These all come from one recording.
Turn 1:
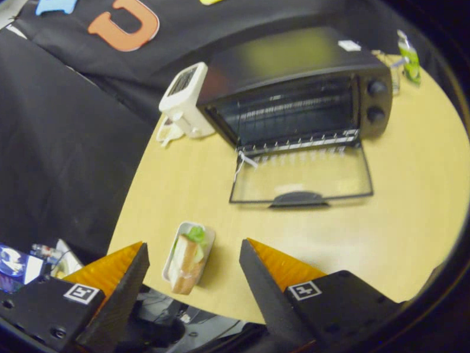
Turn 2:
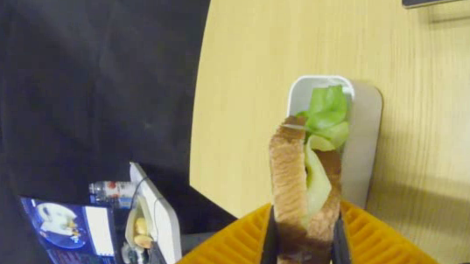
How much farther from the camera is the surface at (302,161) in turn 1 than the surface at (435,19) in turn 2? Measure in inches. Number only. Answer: 8.7
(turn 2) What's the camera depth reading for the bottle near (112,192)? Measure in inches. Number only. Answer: 40.2
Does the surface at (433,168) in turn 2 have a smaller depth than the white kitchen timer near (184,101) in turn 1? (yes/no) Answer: yes
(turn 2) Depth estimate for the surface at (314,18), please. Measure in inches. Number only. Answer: 11.5
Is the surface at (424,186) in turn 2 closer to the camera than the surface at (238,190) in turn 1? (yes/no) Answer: yes
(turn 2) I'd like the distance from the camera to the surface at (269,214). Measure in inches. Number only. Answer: 5.2
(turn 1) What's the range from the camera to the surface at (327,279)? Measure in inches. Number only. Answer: 3.0
